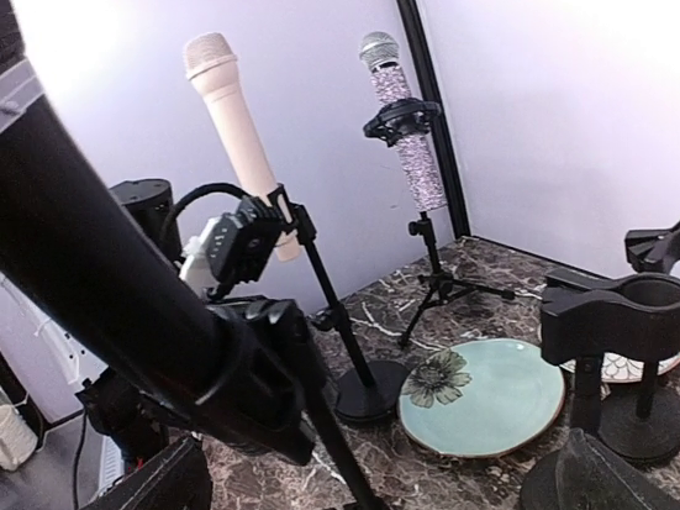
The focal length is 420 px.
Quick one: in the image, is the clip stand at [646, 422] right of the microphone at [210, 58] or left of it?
Right

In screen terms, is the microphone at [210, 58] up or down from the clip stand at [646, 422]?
Up

